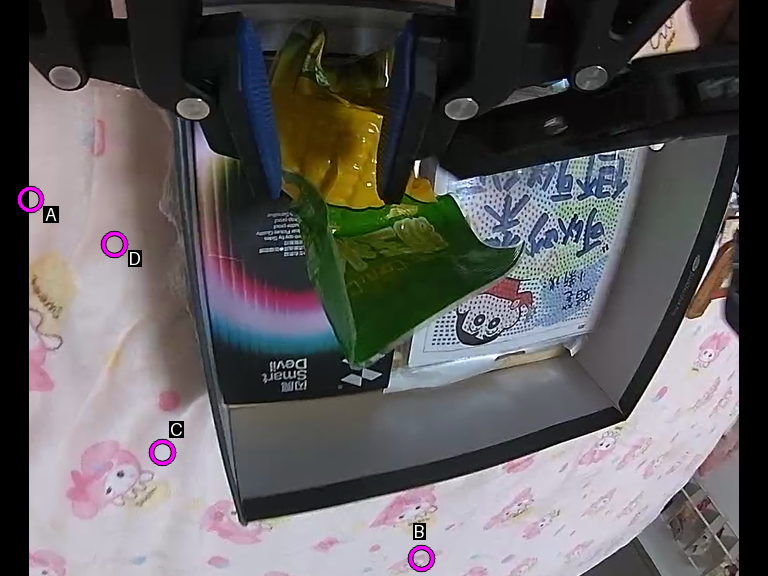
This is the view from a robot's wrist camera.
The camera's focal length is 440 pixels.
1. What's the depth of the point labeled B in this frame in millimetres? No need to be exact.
542 millimeters.
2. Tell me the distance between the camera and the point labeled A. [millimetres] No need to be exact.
148 millimeters.
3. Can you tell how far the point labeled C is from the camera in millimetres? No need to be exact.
264 millimeters.
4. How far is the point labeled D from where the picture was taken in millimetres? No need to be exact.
183 millimeters.
